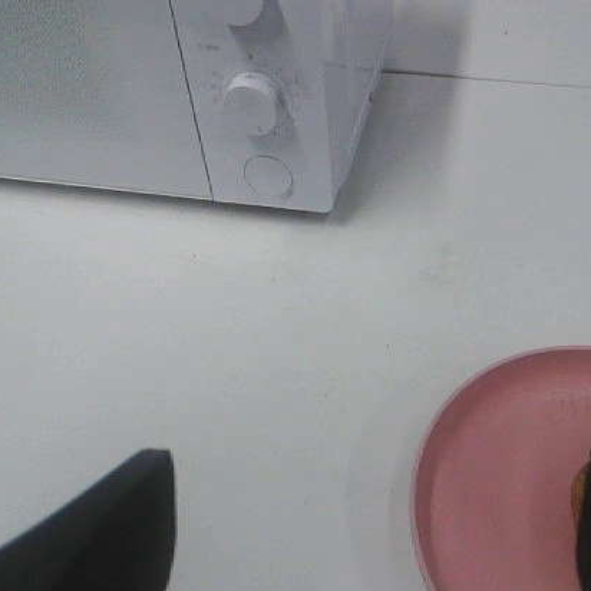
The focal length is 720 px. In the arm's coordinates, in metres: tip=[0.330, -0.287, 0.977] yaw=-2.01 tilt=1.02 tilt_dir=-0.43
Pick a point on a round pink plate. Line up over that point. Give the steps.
Round pink plate: at (499, 502)
Spot straight below the gripper: below the picture
Offset right in the picture ≈ 0.062 m
Offset up in the picture ≈ 0.104 m
Picture right, in the arm's axes = (cos(yaw), sin(yaw)) = (cos(-2.01), sin(-2.01)) = (-0.425, -0.905)
Picture up, in the arm's axes = (-sin(yaw), cos(yaw)) = (0.905, -0.425)
Move = offset right · picture right + offset up · picture up = 0.062 · (-0.425, -0.905) + 0.104 · (0.905, -0.425) = (0.068, -0.100) m
Goal = tip + move = (0.330, -0.287) + (0.068, -0.100) = (0.398, -0.387) m
Distance to move = √(0.068² + (-0.100)²) = 0.121 m
Already lined up (within 0.02 m)? 0.121 ≥ 0.02, so no
